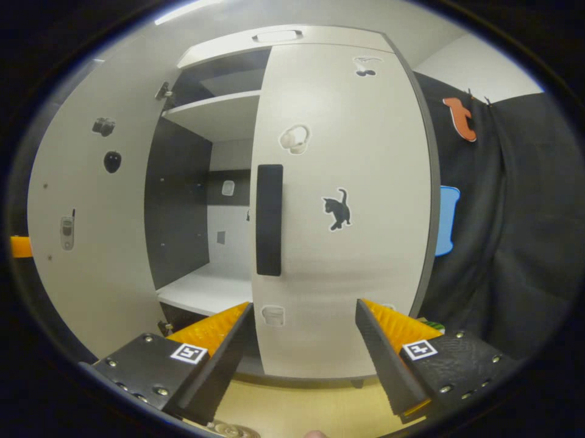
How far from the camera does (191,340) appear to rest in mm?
80

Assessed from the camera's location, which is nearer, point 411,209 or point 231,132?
point 411,209

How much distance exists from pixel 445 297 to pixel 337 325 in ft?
2.395

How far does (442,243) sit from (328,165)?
0.651m

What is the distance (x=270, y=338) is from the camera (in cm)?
26.4

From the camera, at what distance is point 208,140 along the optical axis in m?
0.538

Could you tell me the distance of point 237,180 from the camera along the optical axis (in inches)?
22.15

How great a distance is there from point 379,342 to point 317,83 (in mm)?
342

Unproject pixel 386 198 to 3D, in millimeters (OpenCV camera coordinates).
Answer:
(118, -30, 226)

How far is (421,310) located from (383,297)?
653mm

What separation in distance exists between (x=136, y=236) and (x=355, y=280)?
38.3 cm

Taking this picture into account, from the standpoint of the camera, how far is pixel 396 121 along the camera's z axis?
215mm

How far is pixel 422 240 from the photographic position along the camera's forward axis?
224 millimetres

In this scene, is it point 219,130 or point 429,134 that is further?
point 219,130

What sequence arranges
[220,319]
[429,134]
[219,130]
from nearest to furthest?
[220,319] < [429,134] < [219,130]

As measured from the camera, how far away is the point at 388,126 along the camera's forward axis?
217 mm

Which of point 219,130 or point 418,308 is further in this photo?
point 219,130

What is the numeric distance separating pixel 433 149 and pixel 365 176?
0.406 feet

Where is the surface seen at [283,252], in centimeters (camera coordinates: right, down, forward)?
(-1.1, 4.9, 24.6)

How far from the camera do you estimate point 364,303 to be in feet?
0.436

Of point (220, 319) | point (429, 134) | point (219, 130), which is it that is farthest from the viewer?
point (219, 130)

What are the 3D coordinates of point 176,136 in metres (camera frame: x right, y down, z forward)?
(-0.288, -0.232, 0.378)

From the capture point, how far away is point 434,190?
0.215 metres
